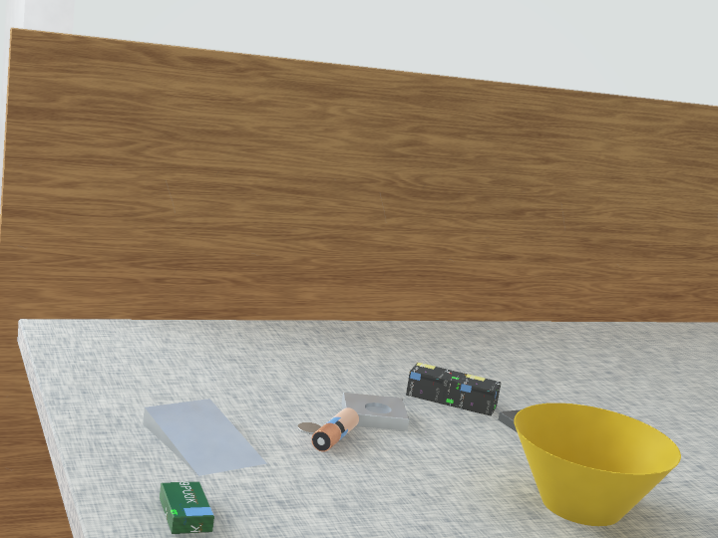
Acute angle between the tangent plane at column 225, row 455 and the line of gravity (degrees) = 81
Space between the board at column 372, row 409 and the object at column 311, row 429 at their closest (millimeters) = 29
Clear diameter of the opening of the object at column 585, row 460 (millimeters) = 146
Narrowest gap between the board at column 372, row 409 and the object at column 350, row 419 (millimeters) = 3
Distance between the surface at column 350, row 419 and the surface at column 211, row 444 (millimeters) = 146
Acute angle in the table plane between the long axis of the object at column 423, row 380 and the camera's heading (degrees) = 75
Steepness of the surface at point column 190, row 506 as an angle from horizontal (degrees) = 0
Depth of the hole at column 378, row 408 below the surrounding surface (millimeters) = 4
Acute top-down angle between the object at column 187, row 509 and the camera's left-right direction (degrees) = 70
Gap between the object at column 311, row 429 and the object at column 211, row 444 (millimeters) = 68
